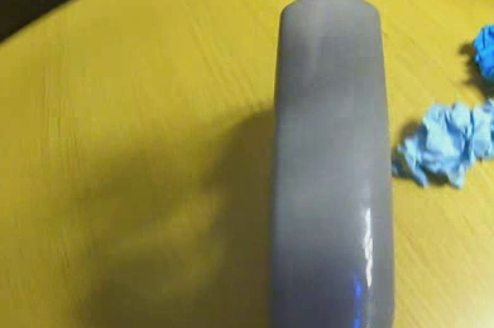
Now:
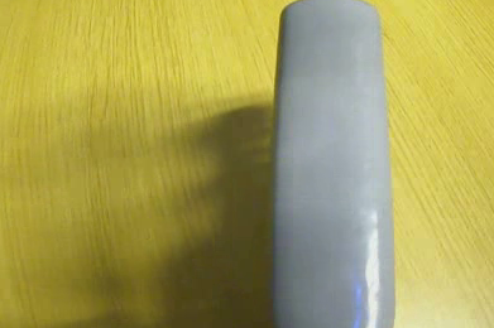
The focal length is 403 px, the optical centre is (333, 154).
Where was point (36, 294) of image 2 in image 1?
out of view
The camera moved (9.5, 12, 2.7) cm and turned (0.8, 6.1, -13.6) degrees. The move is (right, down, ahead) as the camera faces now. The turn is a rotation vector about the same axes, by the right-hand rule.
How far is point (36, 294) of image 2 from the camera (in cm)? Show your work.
Match in image 1: out of view, so can't triangulate
Depth ~ 16.3 cm
